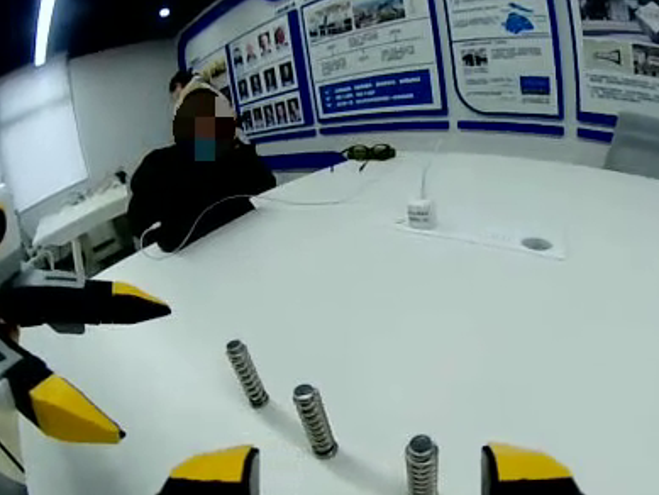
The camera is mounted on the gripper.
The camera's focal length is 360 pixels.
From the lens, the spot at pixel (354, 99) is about 2625 mm away.
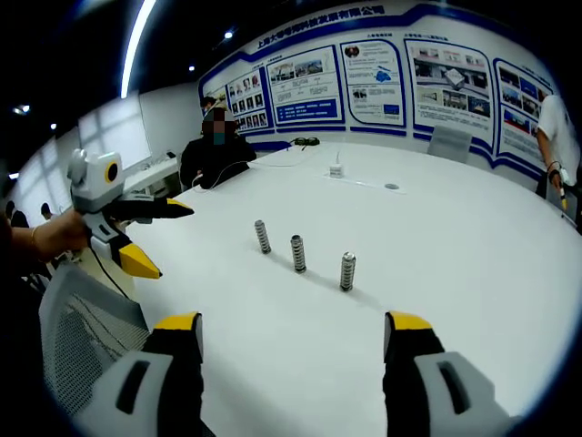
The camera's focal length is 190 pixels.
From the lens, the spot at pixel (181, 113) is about 3465 mm away.
